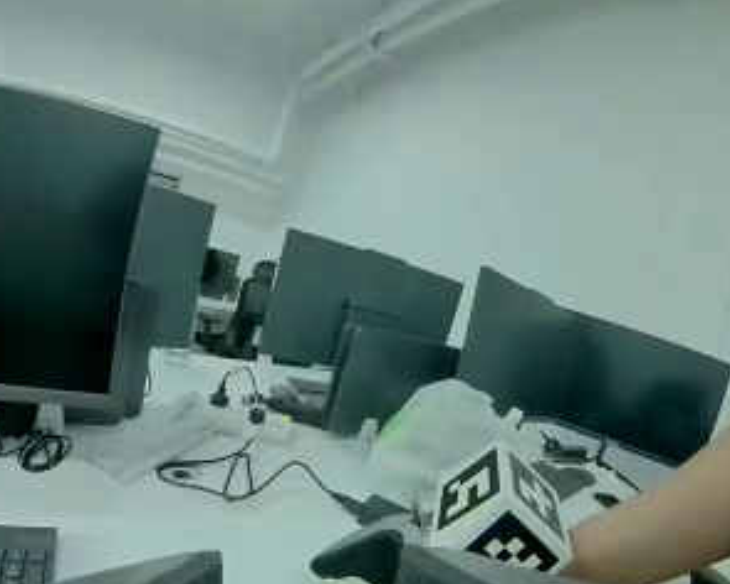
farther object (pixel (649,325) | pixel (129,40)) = pixel (129,40)
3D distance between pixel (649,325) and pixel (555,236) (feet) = 1.8
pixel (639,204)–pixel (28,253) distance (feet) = 5.9
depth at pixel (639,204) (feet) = 4.4
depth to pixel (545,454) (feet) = 3.6
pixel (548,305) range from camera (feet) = 3.1
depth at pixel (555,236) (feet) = 5.3
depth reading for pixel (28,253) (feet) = 1.0
